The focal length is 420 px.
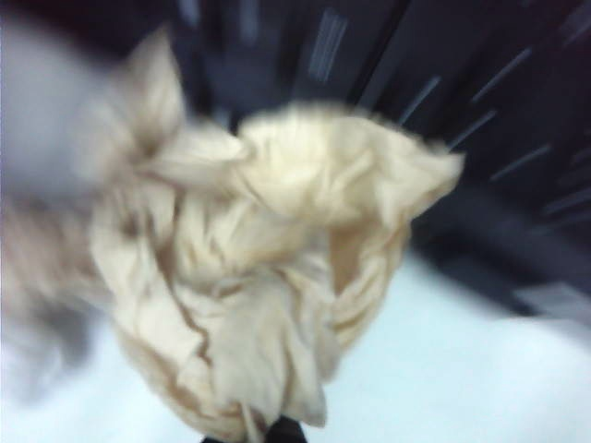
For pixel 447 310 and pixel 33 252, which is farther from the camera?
pixel 447 310

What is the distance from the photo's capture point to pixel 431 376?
0.152 metres

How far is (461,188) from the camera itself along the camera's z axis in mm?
133

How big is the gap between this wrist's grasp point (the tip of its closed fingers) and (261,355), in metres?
0.010

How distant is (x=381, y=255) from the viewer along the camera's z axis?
136mm

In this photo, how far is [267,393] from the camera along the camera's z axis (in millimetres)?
104

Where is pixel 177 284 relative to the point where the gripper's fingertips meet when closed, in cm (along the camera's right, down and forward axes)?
(-2.8, -1.8, 3.0)

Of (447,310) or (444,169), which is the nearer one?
(444,169)

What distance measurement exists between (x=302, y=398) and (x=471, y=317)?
0.077 metres

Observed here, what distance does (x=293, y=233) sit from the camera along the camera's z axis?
13.1cm

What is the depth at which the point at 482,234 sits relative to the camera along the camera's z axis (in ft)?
0.451

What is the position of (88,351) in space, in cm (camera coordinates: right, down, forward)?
(-6.8, 4.2, 13.6)

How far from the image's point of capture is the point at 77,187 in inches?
5.31

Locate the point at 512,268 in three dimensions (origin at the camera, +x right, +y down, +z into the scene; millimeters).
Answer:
(71, 16, 141)

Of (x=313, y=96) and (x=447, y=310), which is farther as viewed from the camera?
(x=447, y=310)

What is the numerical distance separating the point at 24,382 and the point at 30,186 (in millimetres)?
62

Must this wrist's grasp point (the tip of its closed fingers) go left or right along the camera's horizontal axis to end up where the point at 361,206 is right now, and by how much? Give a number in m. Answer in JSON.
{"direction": "right", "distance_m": 0.028}

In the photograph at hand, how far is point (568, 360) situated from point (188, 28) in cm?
17.4

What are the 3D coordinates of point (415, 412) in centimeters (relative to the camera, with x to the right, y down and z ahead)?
(4.1, 6.9, 15.1)

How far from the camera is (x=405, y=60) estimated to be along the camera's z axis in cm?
12.5

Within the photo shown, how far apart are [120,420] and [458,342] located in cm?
11.9

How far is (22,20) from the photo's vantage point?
0.437 ft

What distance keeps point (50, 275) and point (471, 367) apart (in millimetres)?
146

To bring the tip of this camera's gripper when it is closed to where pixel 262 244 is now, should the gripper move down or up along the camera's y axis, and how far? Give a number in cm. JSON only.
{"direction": "up", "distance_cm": 3.0}

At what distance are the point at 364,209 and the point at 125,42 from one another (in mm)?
88
